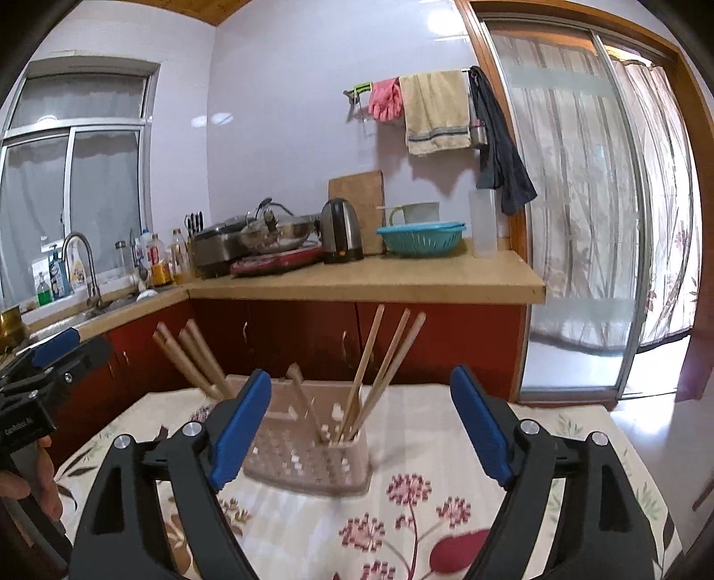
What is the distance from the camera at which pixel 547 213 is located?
0.988 m

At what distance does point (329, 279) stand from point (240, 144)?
1.224 m

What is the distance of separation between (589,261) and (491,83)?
2.943ft

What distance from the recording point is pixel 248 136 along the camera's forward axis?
1.255 m

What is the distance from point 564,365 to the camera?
3.582 feet

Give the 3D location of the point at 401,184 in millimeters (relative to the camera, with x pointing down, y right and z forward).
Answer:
(-470, 169, 1023)

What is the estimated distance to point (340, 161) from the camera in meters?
1.097

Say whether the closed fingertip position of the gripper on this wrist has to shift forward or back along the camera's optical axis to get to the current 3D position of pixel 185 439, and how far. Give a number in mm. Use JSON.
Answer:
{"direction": "back", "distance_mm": 63}

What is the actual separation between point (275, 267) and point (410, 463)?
71.4cm

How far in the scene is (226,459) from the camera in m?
0.069

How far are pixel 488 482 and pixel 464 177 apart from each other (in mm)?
985

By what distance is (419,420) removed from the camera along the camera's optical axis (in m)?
0.416

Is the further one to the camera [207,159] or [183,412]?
[207,159]

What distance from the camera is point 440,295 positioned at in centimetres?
51.2

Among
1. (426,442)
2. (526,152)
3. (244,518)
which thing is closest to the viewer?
(244,518)

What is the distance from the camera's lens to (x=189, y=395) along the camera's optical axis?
52.7 cm

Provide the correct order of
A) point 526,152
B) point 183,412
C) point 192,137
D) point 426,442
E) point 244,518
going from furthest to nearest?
point 192,137
point 526,152
point 183,412
point 426,442
point 244,518

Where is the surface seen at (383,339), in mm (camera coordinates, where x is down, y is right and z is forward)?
(87, 52, 613)

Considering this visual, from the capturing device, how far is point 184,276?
1.045 meters

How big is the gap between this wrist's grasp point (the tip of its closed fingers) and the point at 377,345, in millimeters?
500

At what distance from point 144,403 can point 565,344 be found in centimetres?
166.6

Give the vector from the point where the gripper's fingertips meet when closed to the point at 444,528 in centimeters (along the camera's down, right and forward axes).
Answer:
(21.5, 9.2, 8.4)

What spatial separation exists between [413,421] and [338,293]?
31.9 cm

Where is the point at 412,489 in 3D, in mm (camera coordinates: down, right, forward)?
(237, 66, 280)

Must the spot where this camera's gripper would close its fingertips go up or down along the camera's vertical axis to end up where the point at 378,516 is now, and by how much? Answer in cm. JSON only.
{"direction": "down", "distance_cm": 21.5}

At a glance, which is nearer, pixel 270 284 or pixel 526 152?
pixel 270 284

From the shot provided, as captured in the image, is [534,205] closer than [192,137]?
Yes
